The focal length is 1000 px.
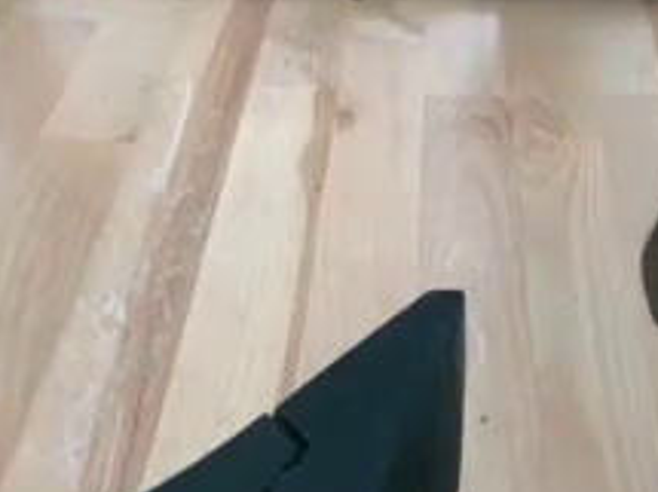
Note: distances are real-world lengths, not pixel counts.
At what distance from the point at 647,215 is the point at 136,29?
12.24 inches

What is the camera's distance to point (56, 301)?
43.3cm

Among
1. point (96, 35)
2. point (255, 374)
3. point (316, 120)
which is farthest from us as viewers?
point (96, 35)

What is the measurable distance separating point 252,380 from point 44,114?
207 mm

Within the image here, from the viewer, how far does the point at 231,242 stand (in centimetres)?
45.6

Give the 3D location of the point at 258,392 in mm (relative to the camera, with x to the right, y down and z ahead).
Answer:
(-24, 55, 396)

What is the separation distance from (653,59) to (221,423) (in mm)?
338

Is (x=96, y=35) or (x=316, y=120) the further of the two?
(x=96, y=35)

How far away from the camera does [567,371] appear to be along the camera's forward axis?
1.301 ft

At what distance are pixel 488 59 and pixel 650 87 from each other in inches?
3.73

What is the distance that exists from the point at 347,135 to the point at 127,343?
160 millimetres

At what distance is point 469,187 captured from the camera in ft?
1.579

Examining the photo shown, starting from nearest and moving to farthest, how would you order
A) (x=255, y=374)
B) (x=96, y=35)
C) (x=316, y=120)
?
1. (x=255, y=374)
2. (x=316, y=120)
3. (x=96, y=35)

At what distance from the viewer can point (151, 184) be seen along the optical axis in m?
0.486

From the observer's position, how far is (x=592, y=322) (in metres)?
0.415

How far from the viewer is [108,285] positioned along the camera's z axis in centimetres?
44.0

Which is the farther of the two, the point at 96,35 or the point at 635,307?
the point at 96,35

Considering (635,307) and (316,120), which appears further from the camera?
(316,120)

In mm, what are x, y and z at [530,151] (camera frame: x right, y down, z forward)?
(104, -49, 500)

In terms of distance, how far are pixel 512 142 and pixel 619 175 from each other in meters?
0.059

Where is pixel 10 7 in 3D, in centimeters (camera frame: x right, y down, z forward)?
(-18.1, -14.0, 60.7)

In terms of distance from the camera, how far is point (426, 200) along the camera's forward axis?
1.556 feet

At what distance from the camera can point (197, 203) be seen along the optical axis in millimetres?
476
